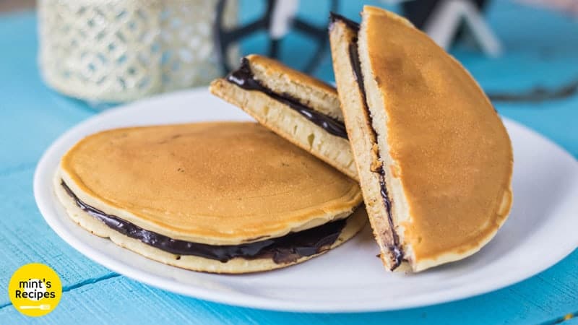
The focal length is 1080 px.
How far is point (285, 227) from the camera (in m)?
0.35
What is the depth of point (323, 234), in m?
0.37
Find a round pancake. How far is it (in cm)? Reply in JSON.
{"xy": [193, 259], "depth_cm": 35.0}
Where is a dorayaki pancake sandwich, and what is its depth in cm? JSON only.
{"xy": [208, 196], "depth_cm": 36.3}
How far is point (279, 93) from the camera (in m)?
0.41
